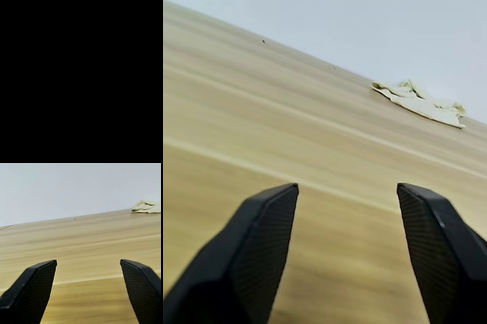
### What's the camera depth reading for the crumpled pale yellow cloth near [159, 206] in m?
0.524

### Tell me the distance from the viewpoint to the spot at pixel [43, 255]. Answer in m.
0.250

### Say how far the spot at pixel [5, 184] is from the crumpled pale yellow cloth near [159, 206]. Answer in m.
0.805

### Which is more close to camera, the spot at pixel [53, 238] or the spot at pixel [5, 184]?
spot at pixel [53, 238]

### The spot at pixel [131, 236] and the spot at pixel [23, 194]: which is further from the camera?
spot at pixel [23, 194]

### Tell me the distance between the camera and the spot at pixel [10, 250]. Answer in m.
0.308

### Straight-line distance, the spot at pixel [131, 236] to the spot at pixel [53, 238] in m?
0.241

